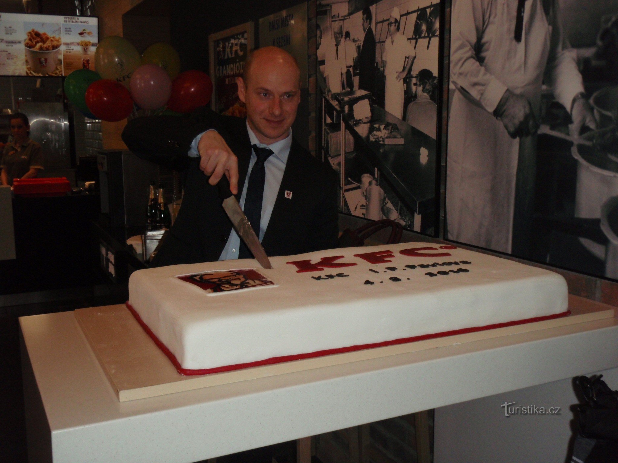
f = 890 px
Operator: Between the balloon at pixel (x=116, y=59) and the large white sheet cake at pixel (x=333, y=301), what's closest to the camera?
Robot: large white sheet cake
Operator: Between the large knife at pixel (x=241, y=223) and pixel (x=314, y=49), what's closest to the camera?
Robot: large knife at pixel (x=241, y=223)
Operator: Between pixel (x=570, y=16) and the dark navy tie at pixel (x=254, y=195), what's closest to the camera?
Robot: pixel (x=570, y=16)
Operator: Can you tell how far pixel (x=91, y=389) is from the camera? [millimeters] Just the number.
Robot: 1500
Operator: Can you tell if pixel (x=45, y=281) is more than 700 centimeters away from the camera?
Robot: No
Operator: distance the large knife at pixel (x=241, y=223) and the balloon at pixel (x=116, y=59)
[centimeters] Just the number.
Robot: 296
